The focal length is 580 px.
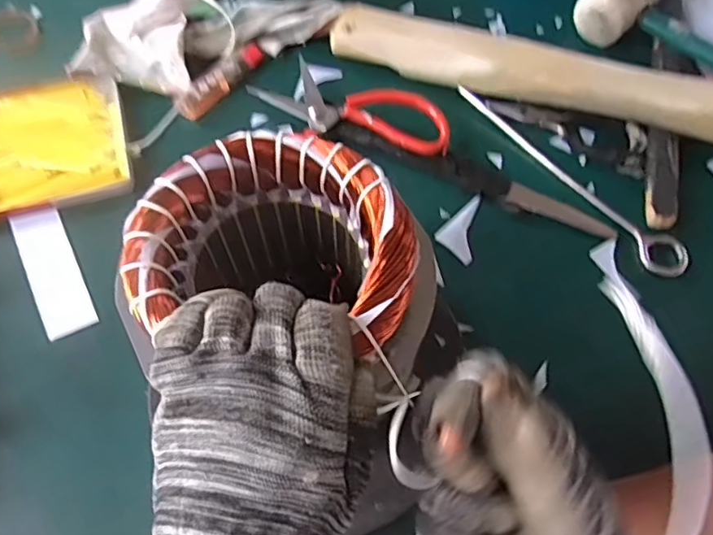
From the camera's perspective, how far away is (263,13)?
0.50m

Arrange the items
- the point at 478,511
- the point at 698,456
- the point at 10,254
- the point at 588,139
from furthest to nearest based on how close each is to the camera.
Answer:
the point at 588,139 → the point at 10,254 → the point at 478,511 → the point at 698,456

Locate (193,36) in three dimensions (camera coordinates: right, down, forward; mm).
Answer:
(-132, -188, 488)

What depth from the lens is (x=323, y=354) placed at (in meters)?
0.22

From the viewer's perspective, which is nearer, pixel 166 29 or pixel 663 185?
pixel 663 185

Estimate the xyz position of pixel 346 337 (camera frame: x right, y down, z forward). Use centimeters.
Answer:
(-0.3, 2.8, 22.8)

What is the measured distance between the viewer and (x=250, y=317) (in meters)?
0.22

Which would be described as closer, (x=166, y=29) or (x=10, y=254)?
(x=10, y=254)

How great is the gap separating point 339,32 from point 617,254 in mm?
283

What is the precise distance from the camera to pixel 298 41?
51.4 centimetres

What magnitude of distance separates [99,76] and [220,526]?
400mm

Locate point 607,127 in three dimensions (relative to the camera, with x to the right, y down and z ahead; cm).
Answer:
(20.5, -11.3, 46.6)

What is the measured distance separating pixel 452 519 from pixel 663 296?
270mm

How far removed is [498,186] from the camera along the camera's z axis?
43.9 cm

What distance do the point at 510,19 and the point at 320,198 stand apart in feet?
1.14

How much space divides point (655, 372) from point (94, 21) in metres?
0.51

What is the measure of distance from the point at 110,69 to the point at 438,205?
0.29 metres

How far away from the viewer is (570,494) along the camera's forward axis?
20.7 centimetres

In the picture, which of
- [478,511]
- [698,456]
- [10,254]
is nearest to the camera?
[698,456]

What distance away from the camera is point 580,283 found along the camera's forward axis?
410 mm

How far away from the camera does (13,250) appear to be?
16.33 inches

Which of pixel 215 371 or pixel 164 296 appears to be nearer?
pixel 215 371

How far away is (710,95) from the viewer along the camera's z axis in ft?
1.40
